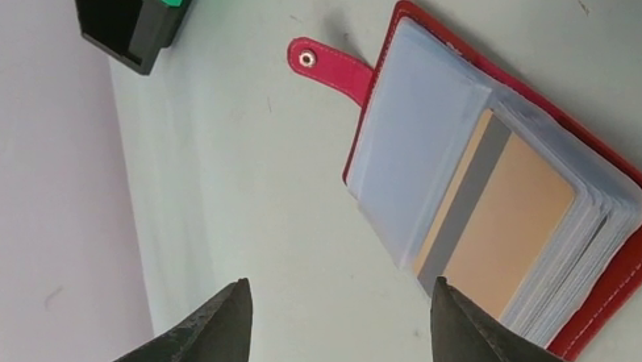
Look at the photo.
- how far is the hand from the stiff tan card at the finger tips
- Approx. 0.087 m.
